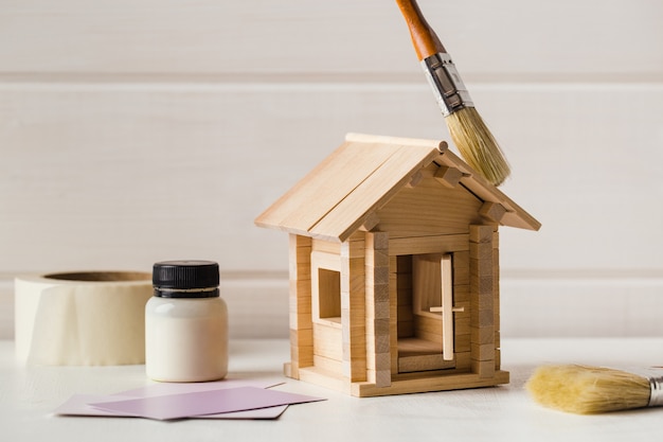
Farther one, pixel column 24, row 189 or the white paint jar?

pixel column 24, row 189

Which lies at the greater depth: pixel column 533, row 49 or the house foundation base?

pixel column 533, row 49

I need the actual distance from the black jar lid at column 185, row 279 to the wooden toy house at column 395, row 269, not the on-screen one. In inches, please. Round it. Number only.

5

